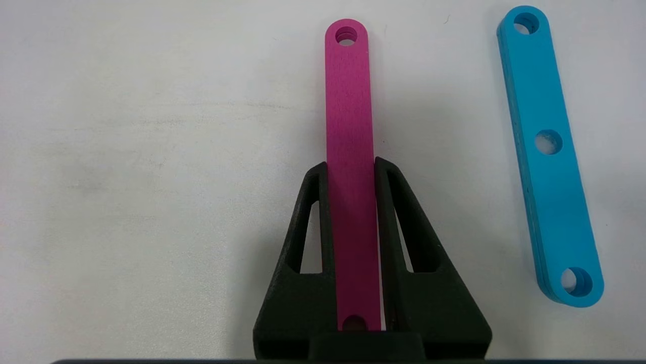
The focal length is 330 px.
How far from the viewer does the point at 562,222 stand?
11.6cm

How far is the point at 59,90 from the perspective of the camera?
5.76 inches

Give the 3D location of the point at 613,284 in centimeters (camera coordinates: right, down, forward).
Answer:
(10.4, 3.5, 11.8)

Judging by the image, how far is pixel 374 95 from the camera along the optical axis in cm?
13.8

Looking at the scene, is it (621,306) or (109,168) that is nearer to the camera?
(621,306)

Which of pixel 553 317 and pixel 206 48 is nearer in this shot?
pixel 553 317

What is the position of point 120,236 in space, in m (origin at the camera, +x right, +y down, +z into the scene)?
(-0.082, 0.020, 0.131)

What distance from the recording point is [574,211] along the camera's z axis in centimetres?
11.6

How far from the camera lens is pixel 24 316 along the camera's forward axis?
0.126 meters

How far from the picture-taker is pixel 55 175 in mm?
138

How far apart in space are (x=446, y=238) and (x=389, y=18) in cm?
9.8

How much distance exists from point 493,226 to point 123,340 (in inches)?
5.75

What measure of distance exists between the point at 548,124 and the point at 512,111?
0.55 inches

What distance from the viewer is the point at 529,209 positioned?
4.81 inches

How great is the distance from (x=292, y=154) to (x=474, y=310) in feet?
0.283

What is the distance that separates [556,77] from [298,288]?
128mm

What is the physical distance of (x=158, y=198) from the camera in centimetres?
13.3

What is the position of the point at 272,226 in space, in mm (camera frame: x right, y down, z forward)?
(-21, 16, 128)

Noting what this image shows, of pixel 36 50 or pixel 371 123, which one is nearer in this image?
pixel 371 123

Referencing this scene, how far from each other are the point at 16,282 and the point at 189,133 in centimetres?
8.9

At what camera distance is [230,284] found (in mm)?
125
